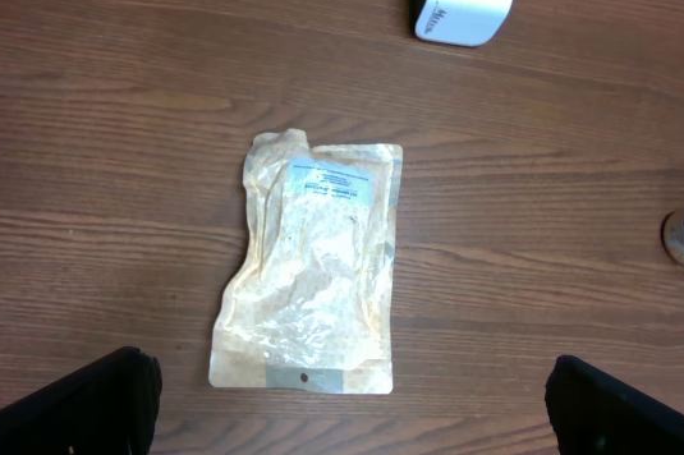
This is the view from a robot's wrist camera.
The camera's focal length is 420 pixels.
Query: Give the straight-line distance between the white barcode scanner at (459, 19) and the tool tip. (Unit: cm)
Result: Approx. 41.7 centimeters.
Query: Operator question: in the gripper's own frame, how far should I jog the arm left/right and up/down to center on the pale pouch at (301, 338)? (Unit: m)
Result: 0.040 meters to the left, 0.164 meters down.
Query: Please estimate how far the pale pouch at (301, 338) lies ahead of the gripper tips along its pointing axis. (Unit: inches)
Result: Approx. 7.8 inches.
